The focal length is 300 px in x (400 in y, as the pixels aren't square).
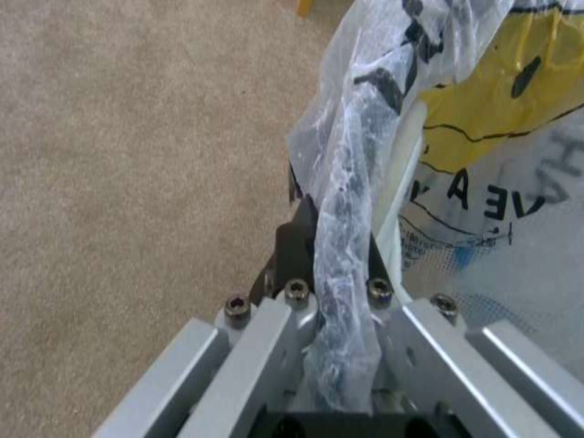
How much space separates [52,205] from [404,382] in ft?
1.528

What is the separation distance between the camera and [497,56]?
0.142 metres

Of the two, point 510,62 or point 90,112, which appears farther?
point 90,112

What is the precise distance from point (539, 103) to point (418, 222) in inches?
3.62

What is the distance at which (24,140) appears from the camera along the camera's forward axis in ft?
1.336

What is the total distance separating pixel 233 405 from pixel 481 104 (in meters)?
0.167

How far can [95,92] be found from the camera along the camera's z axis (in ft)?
1.531

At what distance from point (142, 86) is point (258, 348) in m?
0.527

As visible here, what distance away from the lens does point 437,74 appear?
0.353ft

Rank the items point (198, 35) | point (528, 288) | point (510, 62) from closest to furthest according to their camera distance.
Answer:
point (510, 62)
point (528, 288)
point (198, 35)

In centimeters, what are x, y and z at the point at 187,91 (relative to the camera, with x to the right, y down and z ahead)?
(-18.7, -17.2, 52.0)

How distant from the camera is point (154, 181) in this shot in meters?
0.440

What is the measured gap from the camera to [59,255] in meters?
0.367

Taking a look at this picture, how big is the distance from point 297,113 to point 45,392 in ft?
1.584

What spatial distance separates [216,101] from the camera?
20.88 inches

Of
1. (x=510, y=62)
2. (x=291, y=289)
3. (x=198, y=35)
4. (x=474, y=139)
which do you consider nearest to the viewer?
(x=291, y=289)

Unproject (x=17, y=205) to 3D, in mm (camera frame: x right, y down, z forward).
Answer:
(-355, -16, 374)

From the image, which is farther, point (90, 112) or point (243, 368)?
point (90, 112)

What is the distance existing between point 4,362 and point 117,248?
5.48 inches

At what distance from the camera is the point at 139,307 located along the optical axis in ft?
1.219

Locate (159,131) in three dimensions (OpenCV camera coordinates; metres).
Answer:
(-0.217, -0.109, 0.474)

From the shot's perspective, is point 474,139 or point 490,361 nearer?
point 490,361

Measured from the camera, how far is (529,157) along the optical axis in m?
0.169
